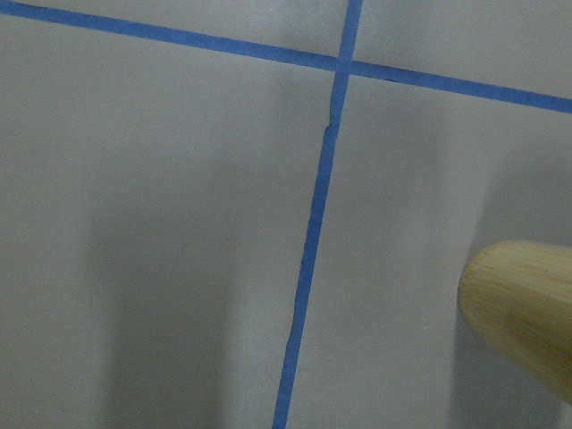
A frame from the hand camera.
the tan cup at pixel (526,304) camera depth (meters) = 0.22
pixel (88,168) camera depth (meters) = 0.30
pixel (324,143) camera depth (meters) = 0.30
